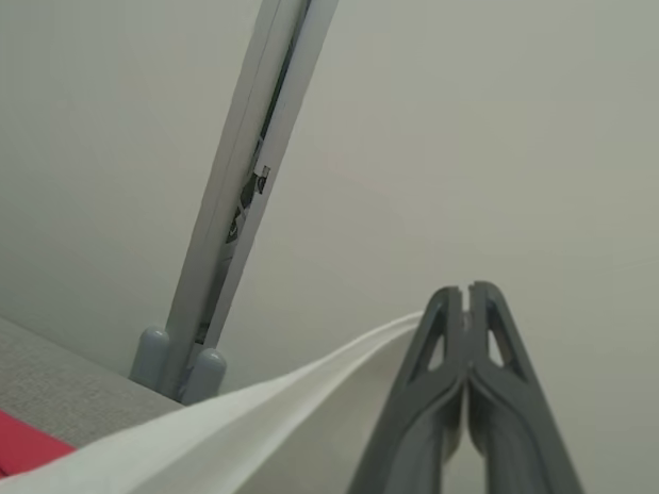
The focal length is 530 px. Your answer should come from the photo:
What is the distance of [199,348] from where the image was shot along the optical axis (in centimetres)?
74.9

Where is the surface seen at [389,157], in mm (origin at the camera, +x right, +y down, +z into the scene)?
(66, -100, 589)

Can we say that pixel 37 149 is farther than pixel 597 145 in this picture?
Yes

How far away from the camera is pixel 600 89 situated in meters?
0.488

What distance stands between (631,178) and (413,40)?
27.1 cm

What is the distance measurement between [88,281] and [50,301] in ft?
0.232

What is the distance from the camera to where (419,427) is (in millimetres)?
70

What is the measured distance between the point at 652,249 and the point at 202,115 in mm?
522

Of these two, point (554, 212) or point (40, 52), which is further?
point (40, 52)

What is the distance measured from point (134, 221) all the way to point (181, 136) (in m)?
0.127

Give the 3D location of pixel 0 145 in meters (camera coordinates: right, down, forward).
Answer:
(-0.395, -0.125, 0.752)

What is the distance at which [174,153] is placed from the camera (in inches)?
26.48

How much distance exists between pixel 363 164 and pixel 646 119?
306 mm

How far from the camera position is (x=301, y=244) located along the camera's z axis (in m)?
0.654

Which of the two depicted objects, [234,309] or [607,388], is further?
[234,309]

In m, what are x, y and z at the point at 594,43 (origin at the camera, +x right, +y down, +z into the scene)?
(0.259, -0.205, 0.481)

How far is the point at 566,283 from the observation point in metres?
0.545

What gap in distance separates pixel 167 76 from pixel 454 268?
388 millimetres

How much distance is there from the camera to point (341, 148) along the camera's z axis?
1.996 feet

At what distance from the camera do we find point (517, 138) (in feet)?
1.742

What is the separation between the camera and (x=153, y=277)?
2.380 ft

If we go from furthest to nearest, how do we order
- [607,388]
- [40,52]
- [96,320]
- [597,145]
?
[96,320] → [40,52] → [607,388] → [597,145]

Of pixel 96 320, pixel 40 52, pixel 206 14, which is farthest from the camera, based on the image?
pixel 96 320
